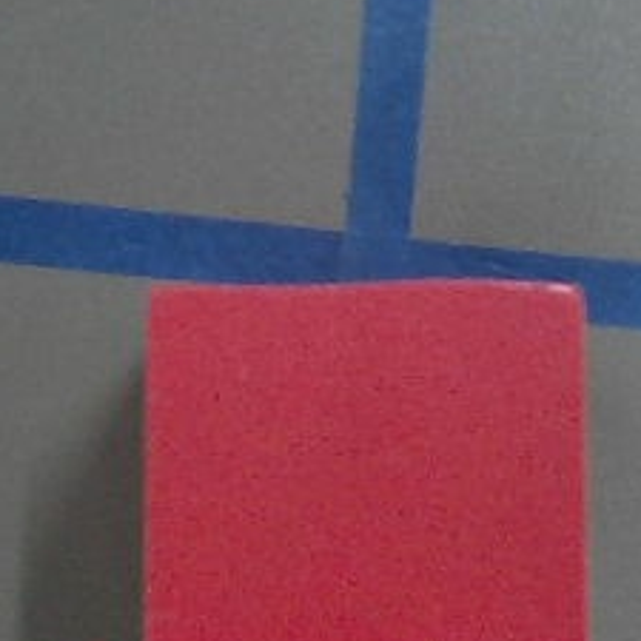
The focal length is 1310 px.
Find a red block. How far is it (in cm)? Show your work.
Pixel: (366, 448)
Edge pixels: (146, 502), (582, 502)
Size in pixels = 582 - 146 = 436 px
Physical size ~ 4.9 cm
Distance = focal length * physical size / size in pixels = 1310 * 4.9 / 436 = 14.7 cm
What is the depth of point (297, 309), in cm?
14.8
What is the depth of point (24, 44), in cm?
19.9
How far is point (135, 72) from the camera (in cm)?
19.9
